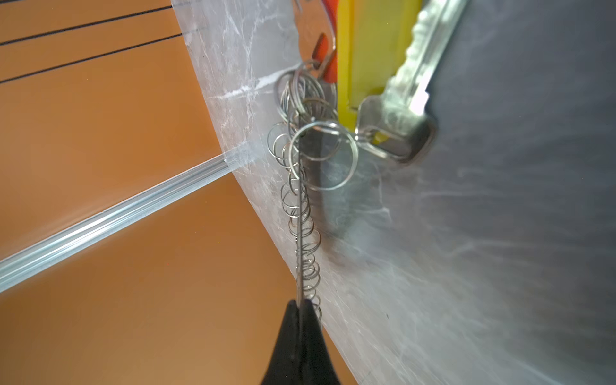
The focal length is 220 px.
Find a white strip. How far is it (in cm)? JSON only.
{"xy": [54, 249], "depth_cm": 50.0}
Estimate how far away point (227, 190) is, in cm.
62.7
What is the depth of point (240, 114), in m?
0.246
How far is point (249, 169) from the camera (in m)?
0.353
